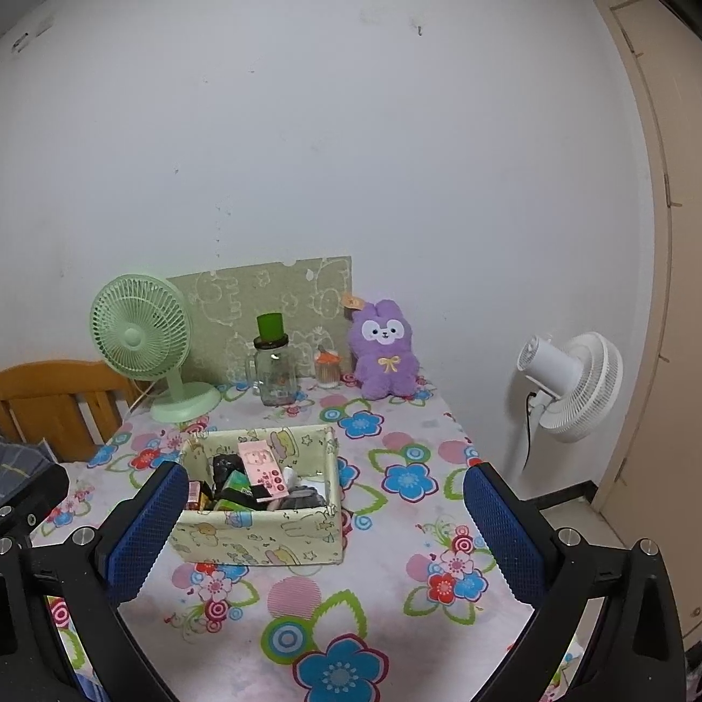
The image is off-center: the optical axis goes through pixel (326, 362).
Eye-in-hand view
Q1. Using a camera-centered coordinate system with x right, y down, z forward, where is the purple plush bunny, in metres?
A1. (0.121, -0.040, 0.674)

